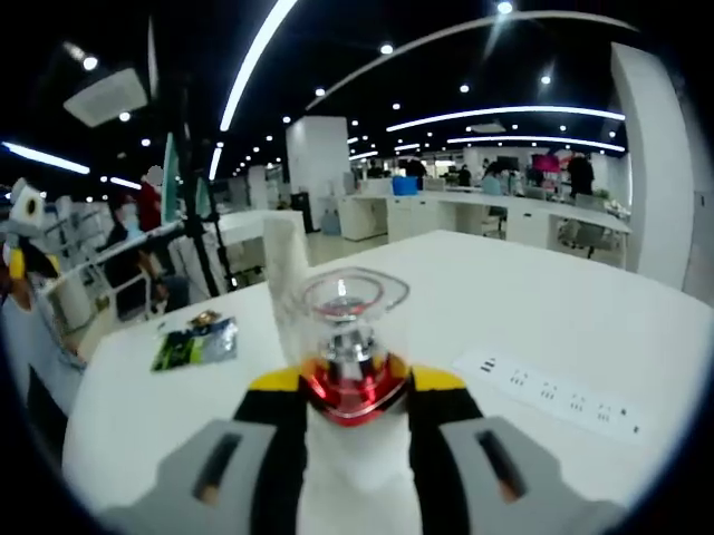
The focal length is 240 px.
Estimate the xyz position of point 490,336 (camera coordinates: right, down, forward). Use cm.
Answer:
(17.9, 9.7, 27.1)

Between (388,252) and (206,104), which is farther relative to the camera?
(206,104)

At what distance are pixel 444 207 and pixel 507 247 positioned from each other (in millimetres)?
1952

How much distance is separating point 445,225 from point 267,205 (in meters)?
4.235

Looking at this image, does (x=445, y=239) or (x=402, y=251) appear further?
(x=445, y=239)

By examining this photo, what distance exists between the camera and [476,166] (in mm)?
5074

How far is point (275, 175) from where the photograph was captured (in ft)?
16.799

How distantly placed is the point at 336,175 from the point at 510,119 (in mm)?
4424

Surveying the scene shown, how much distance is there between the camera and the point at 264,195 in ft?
16.733

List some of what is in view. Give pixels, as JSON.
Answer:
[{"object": "clear-capped bottle", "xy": [348, 346]}]

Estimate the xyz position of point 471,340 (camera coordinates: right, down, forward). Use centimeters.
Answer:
(14.8, 9.9, 27.0)

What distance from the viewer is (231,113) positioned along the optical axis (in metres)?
2.938

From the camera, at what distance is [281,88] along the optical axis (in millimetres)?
2865

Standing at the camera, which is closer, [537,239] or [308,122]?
[537,239]

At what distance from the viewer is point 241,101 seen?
2.925 m

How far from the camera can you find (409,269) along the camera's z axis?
530 millimetres

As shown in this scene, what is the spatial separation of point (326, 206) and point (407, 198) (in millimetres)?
2239

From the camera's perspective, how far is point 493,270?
1.537 feet
